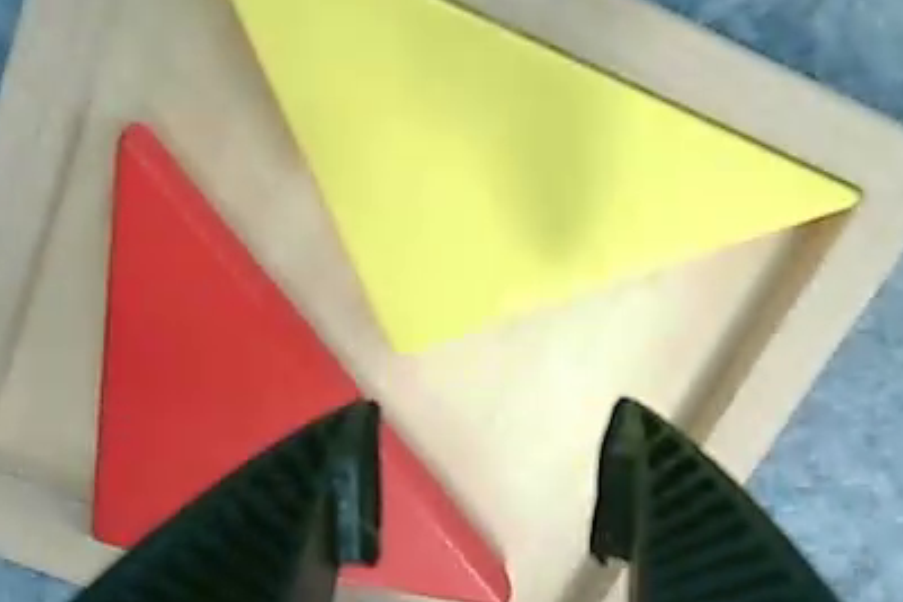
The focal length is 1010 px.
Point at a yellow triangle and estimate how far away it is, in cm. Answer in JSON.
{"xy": [476, 154], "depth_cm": 13.4}
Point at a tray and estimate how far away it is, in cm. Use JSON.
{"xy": [37, 154], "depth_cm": 13.7}
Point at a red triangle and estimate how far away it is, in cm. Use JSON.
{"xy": [203, 355], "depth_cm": 14.7}
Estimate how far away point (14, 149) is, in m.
0.137
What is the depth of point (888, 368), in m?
0.158
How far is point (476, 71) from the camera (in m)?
0.129
